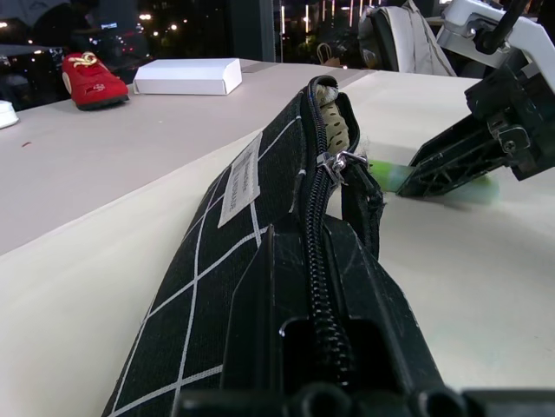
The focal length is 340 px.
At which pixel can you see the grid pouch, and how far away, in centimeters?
(224, 276), 12.5 centimeters

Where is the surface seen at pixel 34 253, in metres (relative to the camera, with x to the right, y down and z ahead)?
(-0.162, 0.030, 0.225)

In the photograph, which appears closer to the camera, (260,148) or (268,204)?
(268,204)

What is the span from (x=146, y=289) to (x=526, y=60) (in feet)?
0.77

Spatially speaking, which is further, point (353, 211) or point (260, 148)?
point (260, 148)

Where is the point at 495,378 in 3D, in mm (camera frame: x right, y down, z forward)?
(88, 68, 136)

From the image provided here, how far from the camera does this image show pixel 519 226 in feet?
0.69

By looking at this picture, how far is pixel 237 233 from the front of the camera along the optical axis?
5.39 inches

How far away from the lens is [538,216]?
0.708 ft

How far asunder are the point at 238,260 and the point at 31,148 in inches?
15.34

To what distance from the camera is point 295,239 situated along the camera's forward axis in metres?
0.08

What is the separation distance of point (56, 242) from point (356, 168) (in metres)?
0.22

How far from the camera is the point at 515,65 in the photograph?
0.18m

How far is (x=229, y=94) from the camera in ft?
1.82

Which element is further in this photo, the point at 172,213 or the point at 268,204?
the point at 172,213

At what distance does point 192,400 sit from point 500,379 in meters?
0.14

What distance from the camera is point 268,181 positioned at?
140 millimetres

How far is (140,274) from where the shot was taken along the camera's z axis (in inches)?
7.96
